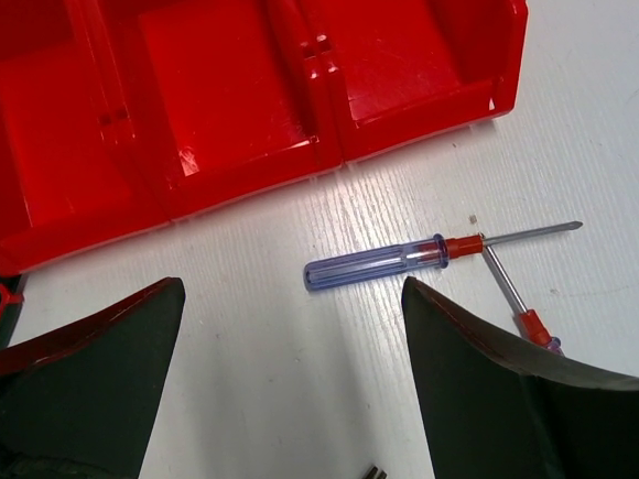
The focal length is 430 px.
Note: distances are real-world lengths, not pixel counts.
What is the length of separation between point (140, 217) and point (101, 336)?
0.20 meters

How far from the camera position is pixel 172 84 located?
31.9 cm

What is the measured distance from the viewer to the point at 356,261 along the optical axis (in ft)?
0.95

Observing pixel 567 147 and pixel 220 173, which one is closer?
pixel 220 173

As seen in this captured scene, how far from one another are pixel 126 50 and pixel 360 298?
230 millimetres

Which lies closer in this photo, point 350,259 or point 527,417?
point 527,417

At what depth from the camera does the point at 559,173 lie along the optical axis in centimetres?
31.0

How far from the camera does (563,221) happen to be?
1.003ft

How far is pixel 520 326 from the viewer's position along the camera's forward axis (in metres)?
0.29

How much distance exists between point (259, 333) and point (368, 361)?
0.255ft

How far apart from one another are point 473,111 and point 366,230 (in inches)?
4.15

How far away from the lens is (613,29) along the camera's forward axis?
0.32 metres

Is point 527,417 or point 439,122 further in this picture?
point 439,122

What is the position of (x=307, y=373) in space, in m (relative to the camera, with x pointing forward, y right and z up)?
(0.295, -0.008, -0.092)

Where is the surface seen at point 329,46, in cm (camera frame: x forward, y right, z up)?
(24.1, 0.6, 10.8)

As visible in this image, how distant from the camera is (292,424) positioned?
29.1cm

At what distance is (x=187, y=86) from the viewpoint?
31.9 centimetres
